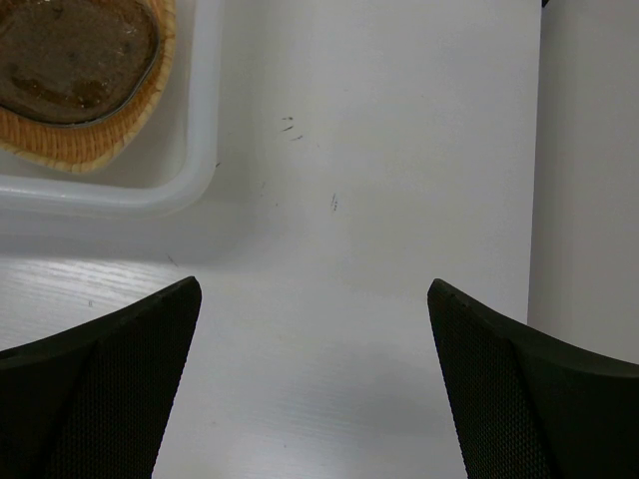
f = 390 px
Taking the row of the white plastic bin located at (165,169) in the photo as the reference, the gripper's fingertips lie below it.
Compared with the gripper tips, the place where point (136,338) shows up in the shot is lower.
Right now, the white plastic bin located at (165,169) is 261 millimeters from the gripper tips.
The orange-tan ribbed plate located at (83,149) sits 251 millimeters from the gripper's fingertips.
